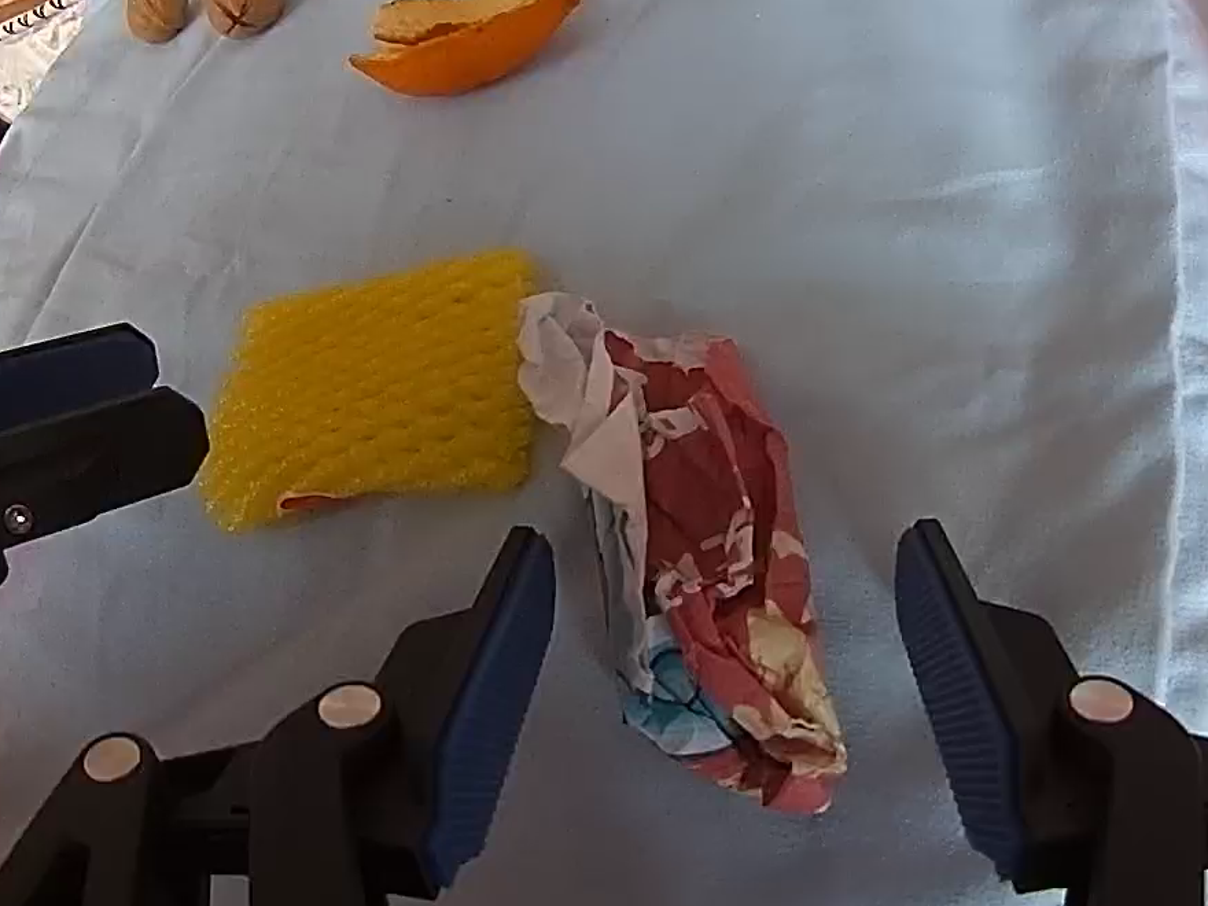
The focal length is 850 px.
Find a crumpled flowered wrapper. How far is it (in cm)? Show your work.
Position in the image: (724, 498)
Edge pixels: (606, 577), (798, 516)
Apparent size = √((798 - 606)² + (577 - 516)²) = 201 px
Actual size ≈ 2.9 cm
Distance from the camera = focal length × actual size / apparent size = 850 × 2.9 / 201 = 12.3 cm
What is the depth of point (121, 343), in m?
0.151
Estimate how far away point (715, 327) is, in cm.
16.2
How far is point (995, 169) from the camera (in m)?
0.166
